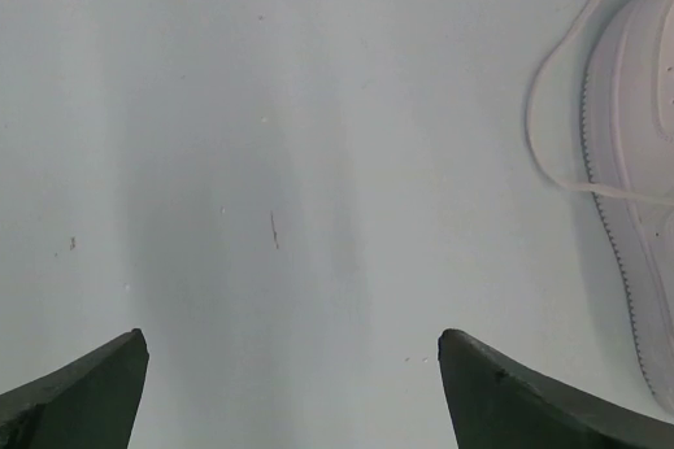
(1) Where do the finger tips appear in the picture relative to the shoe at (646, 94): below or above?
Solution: The finger tips appear below the shoe at (646, 94) in the picture.
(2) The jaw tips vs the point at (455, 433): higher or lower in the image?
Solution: The jaw tips are higher in the image.
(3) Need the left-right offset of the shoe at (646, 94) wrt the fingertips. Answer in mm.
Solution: It's 205 millimetres to the right.
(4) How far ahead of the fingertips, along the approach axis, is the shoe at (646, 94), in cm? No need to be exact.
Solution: 19 centimetres forward.
